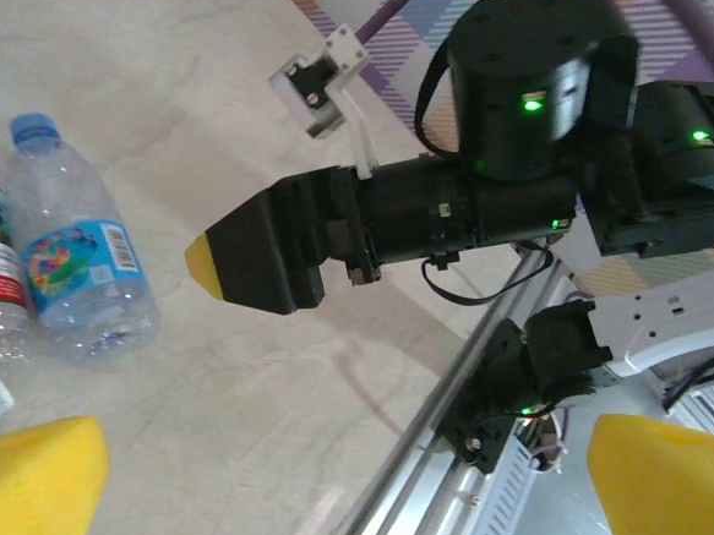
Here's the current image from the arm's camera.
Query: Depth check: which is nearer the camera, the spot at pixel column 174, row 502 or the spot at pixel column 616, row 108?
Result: The spot at pixel column 616, row 108 is the nearer one.
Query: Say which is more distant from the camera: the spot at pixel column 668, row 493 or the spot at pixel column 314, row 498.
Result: The spot at pixel column 314, row 498 is the farther one.
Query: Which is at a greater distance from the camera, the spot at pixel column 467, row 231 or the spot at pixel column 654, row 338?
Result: Probably the spot at pixel column 654, row 338.
